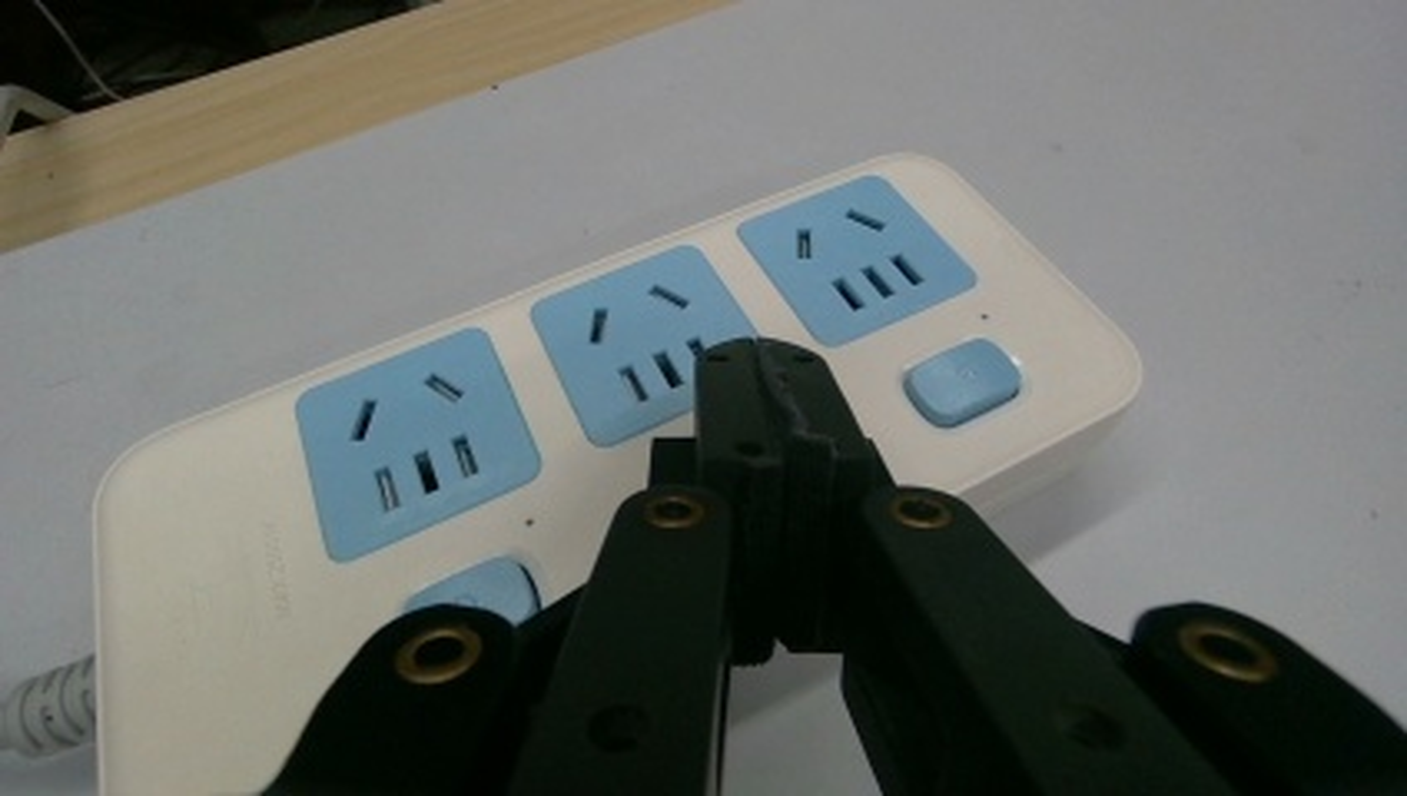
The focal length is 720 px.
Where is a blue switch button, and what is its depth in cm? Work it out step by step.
Location: (960, 383)
Edge pixels: (946, 350), (977, 412)
Size in the image = √((977 - 946)² + (412 - 350)²) = 69 px
Actual size ≈ 1.2 cm
Depth = focal length · actual size / size in the image = 720 · 1.2 / 69 = 12.5 cm
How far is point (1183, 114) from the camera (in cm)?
19.8
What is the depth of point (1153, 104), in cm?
20.1
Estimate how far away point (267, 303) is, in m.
0.17
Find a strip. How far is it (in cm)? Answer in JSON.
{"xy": [200, 562], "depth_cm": 10.6}
